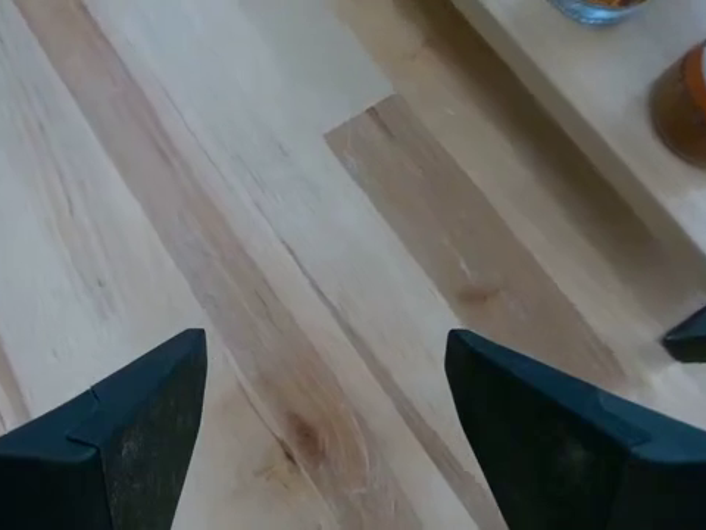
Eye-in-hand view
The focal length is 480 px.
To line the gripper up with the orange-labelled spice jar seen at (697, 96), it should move 4.8 in right and 2.1 in up.
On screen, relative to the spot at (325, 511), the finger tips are higher.
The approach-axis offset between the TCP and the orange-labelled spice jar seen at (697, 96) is 2.6 in.
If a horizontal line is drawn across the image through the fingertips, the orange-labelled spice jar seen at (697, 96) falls above it.
